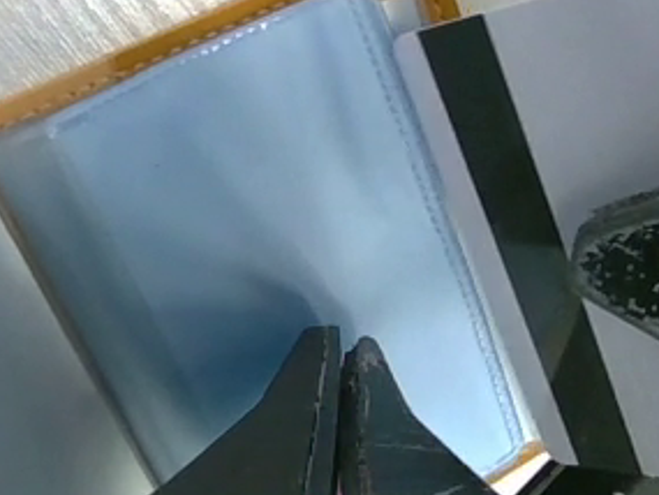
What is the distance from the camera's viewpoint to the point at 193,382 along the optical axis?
14.0cm

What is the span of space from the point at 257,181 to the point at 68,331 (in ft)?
0.12

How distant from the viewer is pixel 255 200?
0.459 ft

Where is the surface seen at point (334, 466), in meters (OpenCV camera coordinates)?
(0.000, 0.022, 0.093)

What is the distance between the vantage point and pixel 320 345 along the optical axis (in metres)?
0.14

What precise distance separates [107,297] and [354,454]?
2.12 inches

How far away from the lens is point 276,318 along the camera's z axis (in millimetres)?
144

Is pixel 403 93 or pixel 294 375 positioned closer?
pixel 294 375

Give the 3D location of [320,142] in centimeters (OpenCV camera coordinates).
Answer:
(-0.1, -1.7, 14.4)

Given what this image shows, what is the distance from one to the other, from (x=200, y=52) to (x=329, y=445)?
6.5cm

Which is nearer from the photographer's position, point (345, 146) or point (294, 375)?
point (294, 375)

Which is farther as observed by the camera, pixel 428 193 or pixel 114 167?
pixel 428 193

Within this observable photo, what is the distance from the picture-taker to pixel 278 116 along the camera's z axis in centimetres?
14.0

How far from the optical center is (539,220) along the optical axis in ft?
0.47

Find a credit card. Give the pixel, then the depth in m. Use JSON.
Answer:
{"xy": [609, 128], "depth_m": 0.127}

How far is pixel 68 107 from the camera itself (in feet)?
0.42

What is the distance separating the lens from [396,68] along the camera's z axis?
0.15 metres
